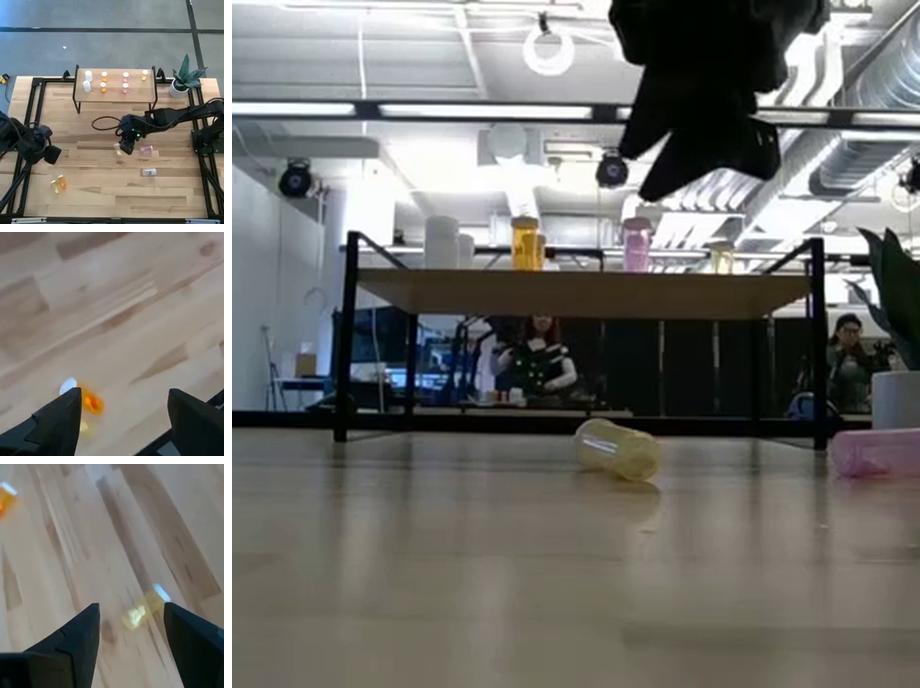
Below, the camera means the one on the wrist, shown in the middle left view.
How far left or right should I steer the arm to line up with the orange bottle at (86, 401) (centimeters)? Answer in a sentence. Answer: The lateral offset of the orange bottle at (86, 401) from the gripper fingertips is 4.2 cm left.
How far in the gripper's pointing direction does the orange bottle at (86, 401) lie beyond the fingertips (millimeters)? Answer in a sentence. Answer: The gripper's remaining advance to be level with the orange bottle at (86, 401) is 196 mm.
